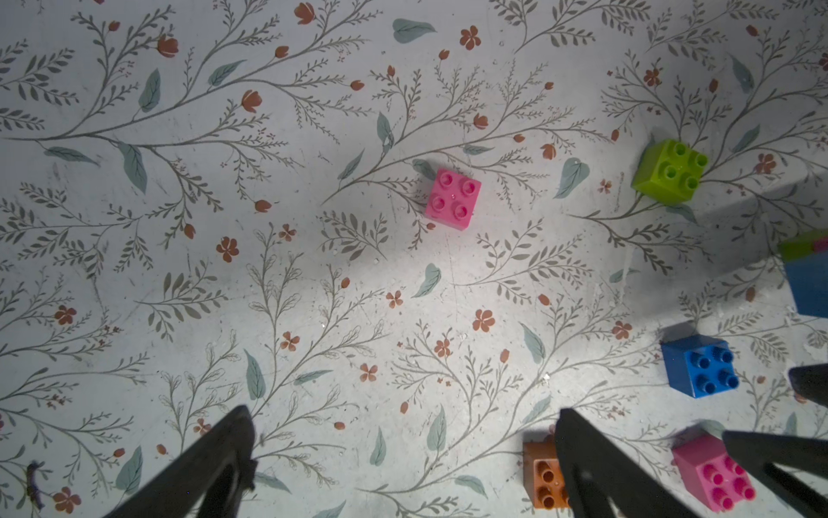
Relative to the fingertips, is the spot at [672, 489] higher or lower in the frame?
lower
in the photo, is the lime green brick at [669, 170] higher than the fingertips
yes
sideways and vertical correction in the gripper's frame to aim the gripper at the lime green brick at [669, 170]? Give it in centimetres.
right 17.7 cm; up 4.9 cm
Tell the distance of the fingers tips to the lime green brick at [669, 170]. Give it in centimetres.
23.2 cm
